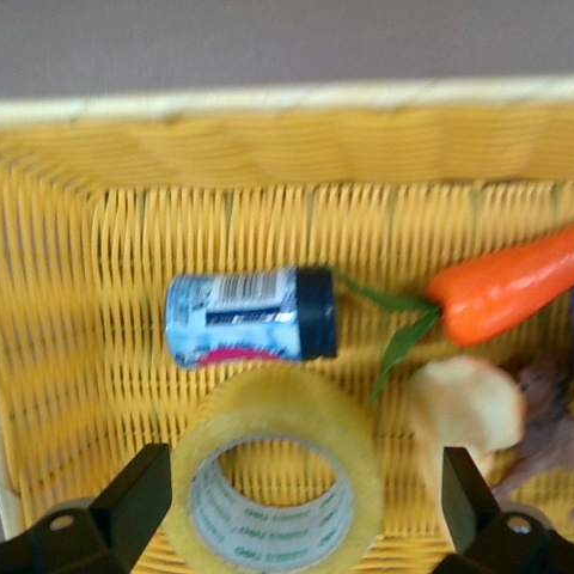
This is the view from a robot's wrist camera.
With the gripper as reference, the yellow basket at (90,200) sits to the left.
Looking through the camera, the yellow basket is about 239 mm away.
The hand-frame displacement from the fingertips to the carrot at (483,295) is 80 mm right, 49 mm up and 64 mm forward.
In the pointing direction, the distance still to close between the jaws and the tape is 78 mm.
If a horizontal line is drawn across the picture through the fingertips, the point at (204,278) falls above it.
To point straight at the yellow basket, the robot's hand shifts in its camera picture up.
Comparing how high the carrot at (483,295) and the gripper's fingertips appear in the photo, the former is higher.
